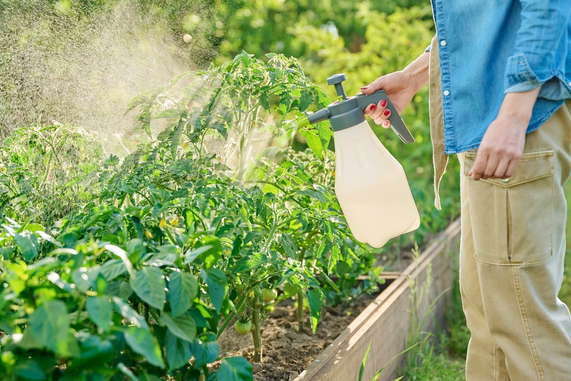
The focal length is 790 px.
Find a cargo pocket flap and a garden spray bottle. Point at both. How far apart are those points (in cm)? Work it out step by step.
Cargo pocket flap: pixel (523, 168), depth ≈ 126.0 cm
Garden spray bottle: pixel (368, 168), depth ≈ 136.8 cm
Difference in the image plane ≈ 23.8 cm
Depth difference = 136.8 − 126.0 = 10.8 cm
Straight-line distance = √(difference in the image plane² + depth difference²) = √(23.8² + 10.8²) = 26.1 cm
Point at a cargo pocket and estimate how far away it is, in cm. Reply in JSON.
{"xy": [513, 211], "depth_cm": 127.3}
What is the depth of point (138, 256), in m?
1.059
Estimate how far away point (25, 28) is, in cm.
178.5
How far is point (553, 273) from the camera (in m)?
1.307
